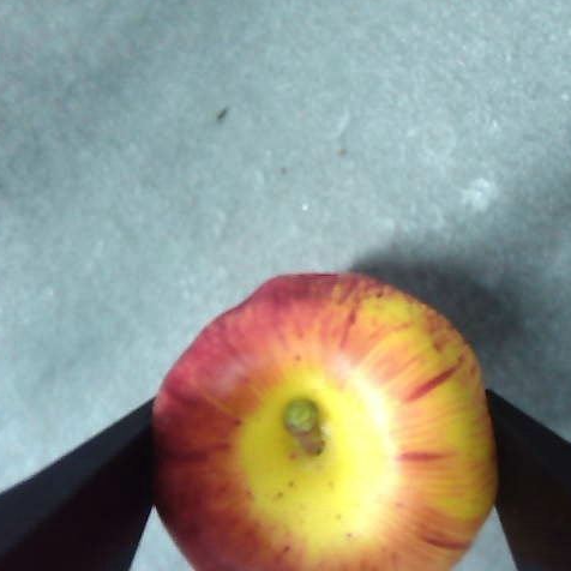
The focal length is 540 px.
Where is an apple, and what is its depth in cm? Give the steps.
Location: (324, 422)
Opposite edges: (155, 422), (491, 422)
Size in the image = 491 − 155 = 336 px
Actual size ≈ 6.0 cm
Depth = focal length × actual size / size in the image = 540 × 6.0 / 336 = 9.6 cm
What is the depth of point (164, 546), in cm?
15.8
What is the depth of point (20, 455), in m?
0.169
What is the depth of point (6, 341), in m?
0.173
